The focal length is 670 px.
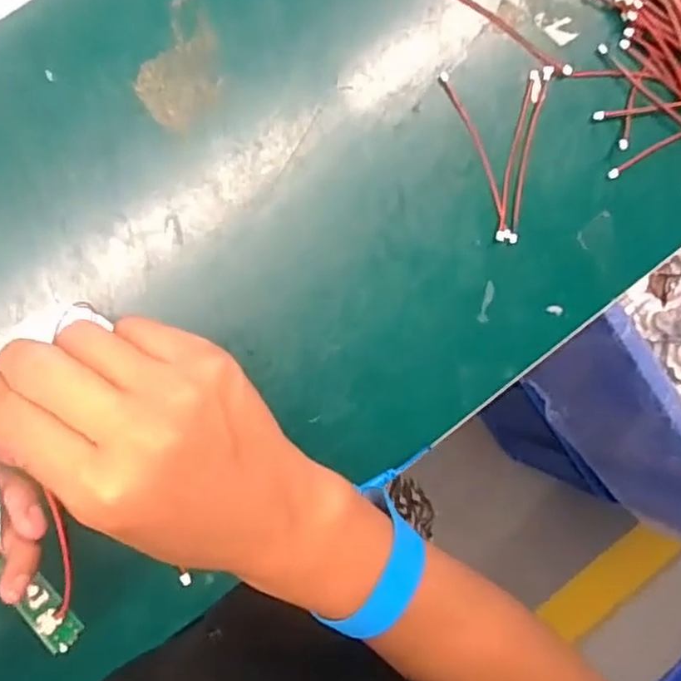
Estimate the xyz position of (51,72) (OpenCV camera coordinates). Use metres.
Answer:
(-0.159, -0.147, 0.358)

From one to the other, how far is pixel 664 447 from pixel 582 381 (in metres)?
0.10

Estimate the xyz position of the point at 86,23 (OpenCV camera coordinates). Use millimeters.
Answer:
(-141, -176, 363)

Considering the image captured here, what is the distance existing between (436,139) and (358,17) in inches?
3.35

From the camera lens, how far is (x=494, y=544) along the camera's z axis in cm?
142.6

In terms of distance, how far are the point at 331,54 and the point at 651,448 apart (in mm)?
528

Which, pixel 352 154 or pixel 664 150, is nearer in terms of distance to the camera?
pixel 352 154

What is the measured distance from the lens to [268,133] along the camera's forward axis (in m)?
0.39

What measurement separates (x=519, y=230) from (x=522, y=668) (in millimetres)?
245

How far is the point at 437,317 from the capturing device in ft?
1.35

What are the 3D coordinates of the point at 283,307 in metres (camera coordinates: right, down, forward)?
(-0.034, -0.020, 0.393)

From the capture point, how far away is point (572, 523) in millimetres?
1281

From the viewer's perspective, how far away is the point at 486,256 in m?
0.41

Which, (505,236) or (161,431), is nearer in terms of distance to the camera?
(161,431)

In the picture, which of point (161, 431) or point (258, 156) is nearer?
point (161, 431)

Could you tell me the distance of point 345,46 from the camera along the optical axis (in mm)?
398

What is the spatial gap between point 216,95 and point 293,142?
0.05m

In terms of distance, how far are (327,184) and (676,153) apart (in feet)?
0.75

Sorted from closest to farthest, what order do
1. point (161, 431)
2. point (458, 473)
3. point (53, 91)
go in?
point (161, 431) < point (53, 91) < point (458, 473)

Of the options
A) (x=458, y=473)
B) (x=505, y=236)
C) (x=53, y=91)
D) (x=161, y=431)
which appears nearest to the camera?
(x=161, y=431)

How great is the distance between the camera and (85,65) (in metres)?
0.36

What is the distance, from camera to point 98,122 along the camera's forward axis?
1.196 ft

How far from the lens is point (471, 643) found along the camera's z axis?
0.31 m
